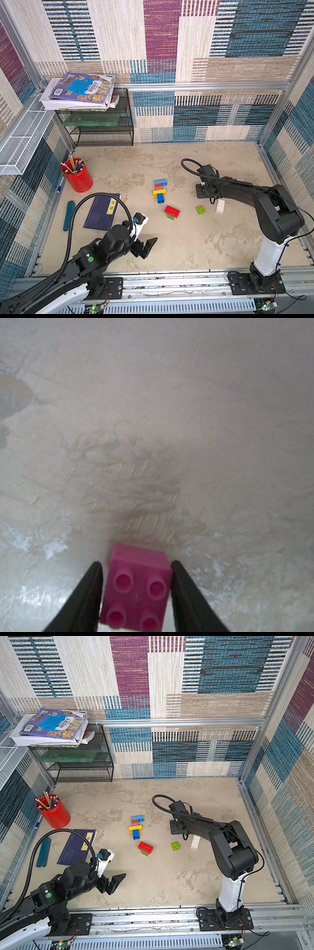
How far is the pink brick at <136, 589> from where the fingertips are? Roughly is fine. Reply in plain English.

1 cm, roughly.

